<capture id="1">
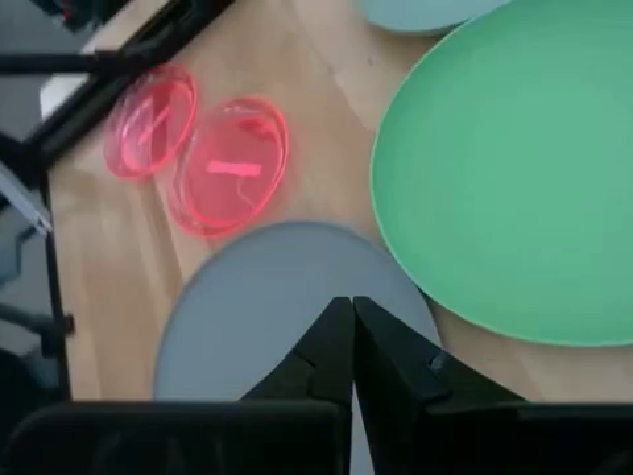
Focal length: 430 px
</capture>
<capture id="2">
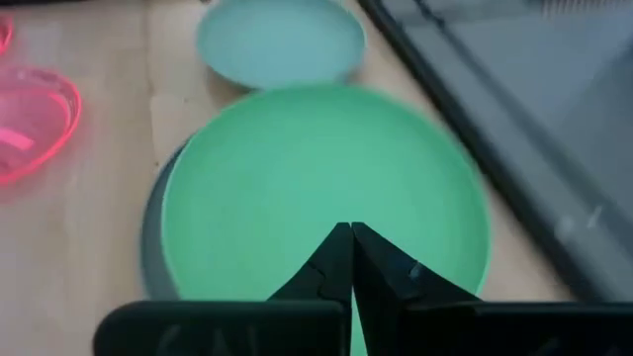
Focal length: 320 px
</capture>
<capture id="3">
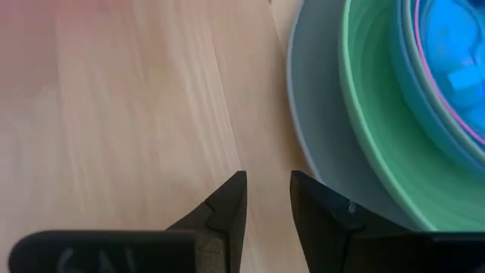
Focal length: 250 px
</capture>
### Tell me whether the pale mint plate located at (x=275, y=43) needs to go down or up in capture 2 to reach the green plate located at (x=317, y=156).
down

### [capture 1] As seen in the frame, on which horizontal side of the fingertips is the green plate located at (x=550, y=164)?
right

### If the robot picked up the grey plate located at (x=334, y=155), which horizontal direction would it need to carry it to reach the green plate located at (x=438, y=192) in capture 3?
right

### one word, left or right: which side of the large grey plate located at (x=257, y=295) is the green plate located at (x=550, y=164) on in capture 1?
right

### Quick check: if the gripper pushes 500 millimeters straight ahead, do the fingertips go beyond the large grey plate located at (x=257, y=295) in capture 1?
Yep

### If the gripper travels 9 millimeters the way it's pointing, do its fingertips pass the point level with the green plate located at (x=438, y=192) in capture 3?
Nope

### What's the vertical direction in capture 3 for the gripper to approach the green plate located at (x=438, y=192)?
down

